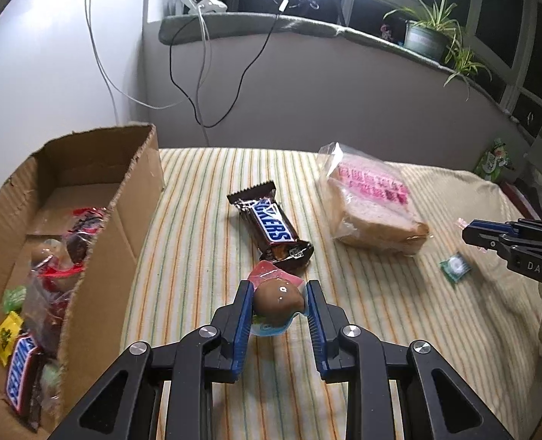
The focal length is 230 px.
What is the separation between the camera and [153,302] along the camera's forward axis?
5.26 inches

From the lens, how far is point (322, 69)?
0.475m

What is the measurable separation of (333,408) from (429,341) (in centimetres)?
8.9

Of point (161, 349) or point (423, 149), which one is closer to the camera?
point (161, 349)

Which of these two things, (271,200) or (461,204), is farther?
(461,204)

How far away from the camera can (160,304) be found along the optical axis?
13.3cm

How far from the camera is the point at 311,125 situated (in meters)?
0.583

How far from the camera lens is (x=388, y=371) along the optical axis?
0.060 meters

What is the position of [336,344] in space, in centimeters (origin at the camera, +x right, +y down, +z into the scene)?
(2.3, 4.4, 7.2)

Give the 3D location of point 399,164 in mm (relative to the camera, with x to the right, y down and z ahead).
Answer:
(185, -82, 297)

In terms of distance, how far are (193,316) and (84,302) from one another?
71 mm

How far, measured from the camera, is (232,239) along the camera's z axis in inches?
6.96

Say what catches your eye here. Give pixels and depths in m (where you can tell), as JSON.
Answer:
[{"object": "cardboard box", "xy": [105, 222], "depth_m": 0.097}, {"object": "brown chocolate egg", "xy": [277, 302], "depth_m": 0.105}, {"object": "potted plant", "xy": [429, 37]}, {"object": "green package", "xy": [494, 161]}]

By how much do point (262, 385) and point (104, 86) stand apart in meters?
0.509

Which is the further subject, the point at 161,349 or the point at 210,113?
the point at 210,113

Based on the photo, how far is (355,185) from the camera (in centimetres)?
18.8

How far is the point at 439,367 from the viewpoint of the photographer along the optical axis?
1.94 inches

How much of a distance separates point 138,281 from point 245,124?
0.522 m
